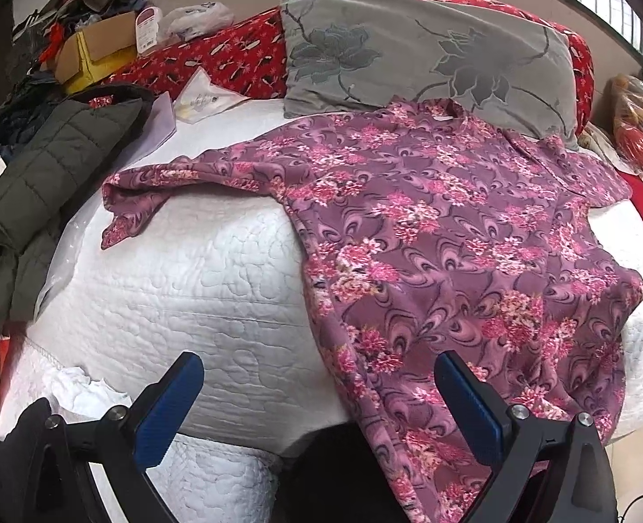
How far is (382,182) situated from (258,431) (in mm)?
252

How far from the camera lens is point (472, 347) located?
0.170 metres

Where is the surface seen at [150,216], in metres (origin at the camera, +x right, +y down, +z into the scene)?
(-0.203, -0.056, 0.277)

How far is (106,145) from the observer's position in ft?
1.218

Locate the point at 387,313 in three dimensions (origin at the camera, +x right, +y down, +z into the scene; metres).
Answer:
(0.046, 0.036, 0.185)

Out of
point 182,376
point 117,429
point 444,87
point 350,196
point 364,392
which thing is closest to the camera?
point 117,429

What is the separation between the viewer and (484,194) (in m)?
0.261

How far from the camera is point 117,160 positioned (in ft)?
1.416

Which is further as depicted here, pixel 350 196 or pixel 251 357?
pixel 350 196

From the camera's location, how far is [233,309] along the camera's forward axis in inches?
8.27

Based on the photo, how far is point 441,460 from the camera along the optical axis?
0.137 metres

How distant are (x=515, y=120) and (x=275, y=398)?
23.57 inches

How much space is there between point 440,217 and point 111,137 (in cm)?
57.5

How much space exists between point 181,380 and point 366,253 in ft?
0.534

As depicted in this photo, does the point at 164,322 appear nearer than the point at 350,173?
Yes

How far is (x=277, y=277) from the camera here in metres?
0.216

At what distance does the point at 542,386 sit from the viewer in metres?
0.150

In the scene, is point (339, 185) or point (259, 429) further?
point (339, 185)

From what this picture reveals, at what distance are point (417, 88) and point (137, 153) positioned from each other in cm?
57.7

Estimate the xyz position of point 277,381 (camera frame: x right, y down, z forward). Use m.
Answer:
(-0.033, 0.089, 0.188)

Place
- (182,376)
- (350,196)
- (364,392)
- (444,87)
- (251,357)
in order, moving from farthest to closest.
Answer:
(444,87), (350,196), (251,357), (364,392), (182,376)

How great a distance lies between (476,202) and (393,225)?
0.363ft

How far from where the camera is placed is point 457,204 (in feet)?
0.812
